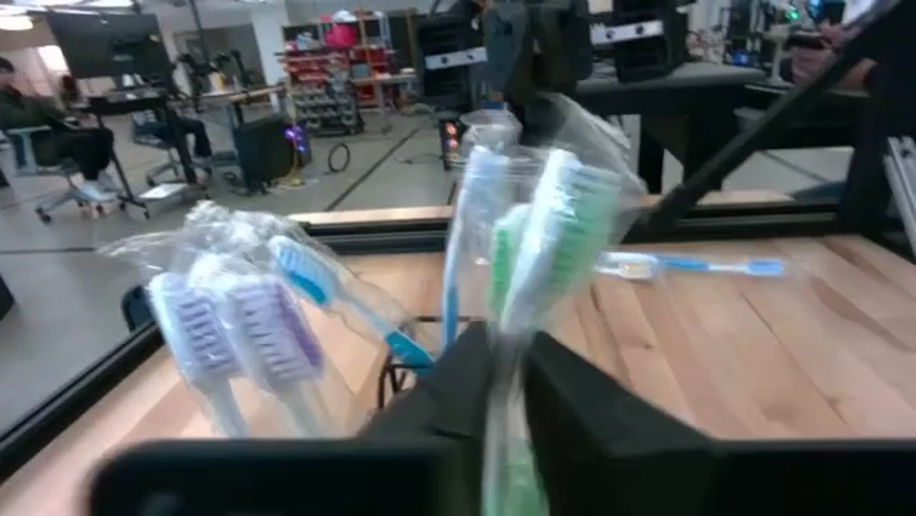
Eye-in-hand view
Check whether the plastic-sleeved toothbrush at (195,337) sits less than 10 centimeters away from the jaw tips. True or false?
true
